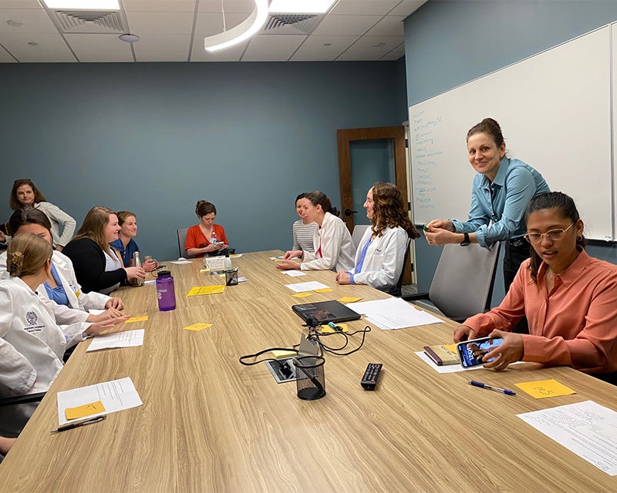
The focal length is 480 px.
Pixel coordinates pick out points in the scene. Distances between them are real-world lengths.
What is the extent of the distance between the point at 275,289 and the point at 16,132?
14.2 feet

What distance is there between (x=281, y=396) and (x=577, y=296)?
3.25 ft

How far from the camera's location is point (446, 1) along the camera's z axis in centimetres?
415

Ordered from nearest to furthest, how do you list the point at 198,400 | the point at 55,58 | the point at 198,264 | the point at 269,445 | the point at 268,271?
the point at 269,445, the point at 198,400, the point at 268,271, the point at 198,264, the point at 55,58

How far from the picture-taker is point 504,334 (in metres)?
1.38

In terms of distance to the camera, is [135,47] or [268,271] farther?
[135,47]

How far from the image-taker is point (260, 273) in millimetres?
3648

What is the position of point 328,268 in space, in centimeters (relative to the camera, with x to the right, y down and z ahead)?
(15, 17, 360)

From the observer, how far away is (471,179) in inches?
163

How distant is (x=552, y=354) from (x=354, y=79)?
5.70m

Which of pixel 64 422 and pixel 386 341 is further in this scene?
pixel 386 341

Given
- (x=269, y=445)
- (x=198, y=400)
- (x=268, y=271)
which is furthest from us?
(x=268, y=271)

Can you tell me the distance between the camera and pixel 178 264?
4.52m

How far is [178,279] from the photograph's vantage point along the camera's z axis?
3.62 m

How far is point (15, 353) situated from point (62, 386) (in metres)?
0.33

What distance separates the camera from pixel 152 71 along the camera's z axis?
5.79 meters

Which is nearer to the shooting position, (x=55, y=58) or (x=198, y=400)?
(x=198, y=400)

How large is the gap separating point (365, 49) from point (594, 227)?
387 cm

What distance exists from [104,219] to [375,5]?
307 cm

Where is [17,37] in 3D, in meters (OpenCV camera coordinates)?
(-2.77, -1.99, 4.54)

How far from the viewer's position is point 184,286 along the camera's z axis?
129 inches

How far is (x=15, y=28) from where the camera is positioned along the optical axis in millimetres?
4289

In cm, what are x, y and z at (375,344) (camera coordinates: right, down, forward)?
(24, 36, 172)
